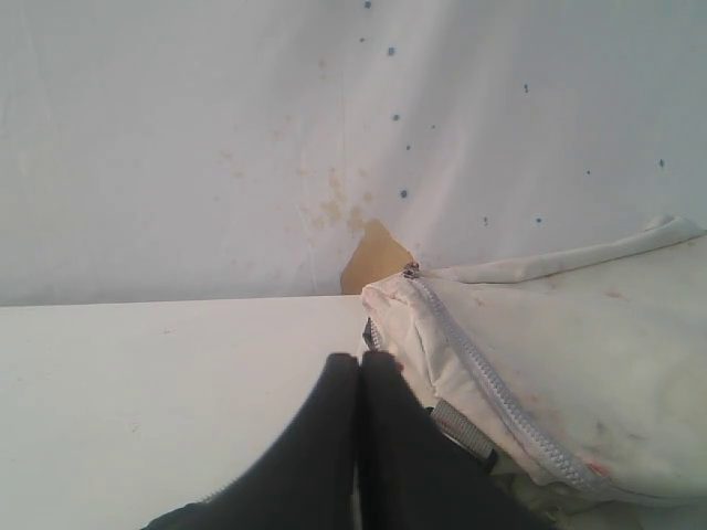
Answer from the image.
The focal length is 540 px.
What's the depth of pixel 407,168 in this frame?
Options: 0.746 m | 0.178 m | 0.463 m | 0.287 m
0.746 m
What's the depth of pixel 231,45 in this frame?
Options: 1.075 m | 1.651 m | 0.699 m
0.699 m
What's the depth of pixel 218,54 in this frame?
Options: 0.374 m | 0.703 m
0.703 m
